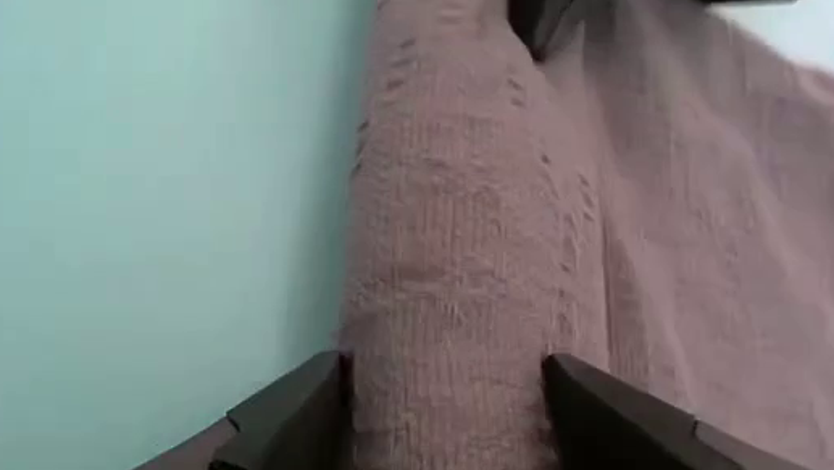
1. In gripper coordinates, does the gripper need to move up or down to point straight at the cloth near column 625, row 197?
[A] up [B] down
A
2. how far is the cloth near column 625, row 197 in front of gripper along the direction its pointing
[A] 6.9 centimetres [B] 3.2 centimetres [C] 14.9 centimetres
A
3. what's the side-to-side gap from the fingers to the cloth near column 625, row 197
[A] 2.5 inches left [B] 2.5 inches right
B
